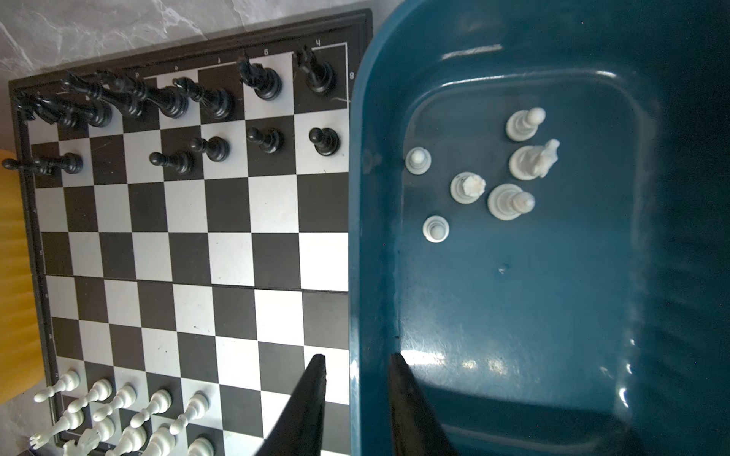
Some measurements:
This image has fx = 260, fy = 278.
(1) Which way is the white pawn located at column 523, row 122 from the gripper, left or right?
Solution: I'd say right.
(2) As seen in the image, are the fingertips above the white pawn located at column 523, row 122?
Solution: No.
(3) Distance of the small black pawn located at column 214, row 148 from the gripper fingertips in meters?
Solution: About 0.151 m.
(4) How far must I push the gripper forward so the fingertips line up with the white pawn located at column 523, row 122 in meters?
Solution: Something like 0.083 m.
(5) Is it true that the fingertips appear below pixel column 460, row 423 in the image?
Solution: No.
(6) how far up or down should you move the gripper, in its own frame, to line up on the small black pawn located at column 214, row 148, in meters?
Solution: The up/down move of the end effector in its own frame that lines it up with the small black pawn located at column 214, row 148 is 0.052 m up.
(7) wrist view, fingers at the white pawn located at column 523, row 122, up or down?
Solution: Shift up, then it points at the white pawn located at column 523, row 122.
